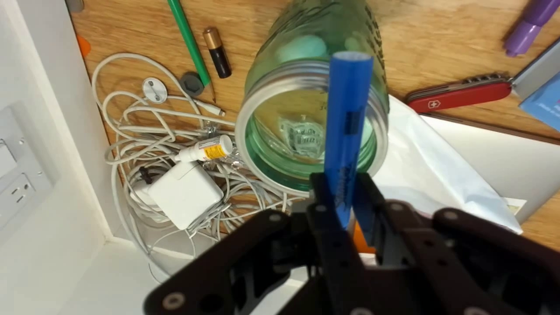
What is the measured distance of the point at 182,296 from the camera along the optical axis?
0.083m

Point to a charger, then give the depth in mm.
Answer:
(185, 192), 416 mm

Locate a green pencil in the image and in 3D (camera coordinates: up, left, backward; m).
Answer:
(187, 39), at (0.121, 0.095, -0.322)

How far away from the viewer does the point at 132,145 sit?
429 millimetres

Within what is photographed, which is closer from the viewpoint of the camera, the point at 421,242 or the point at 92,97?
the point at 421,242

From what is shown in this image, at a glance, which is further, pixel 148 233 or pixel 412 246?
pixel 148 233

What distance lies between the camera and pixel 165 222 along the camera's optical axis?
0.472 meters

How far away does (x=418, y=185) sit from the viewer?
0.362 meters

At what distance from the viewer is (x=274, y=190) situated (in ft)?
1.371

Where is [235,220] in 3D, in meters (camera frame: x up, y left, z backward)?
(-0.087, 0.067, -0.464)

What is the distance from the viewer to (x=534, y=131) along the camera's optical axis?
0.329m

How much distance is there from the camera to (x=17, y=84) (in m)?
0.307

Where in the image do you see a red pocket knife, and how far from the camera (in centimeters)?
[460,96], 30.2 centimeters

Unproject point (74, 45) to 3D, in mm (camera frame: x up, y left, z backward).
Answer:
(125, 227, -350)

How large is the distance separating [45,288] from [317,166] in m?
0.396

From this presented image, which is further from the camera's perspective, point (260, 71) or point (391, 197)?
point (391, 197)

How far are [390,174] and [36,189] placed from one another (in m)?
0.393

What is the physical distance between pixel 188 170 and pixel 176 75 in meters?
0.118

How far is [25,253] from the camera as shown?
0.354 meters

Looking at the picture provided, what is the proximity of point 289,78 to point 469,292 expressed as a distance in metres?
0.118

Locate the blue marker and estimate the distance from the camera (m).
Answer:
(348, 113), 0.139 m
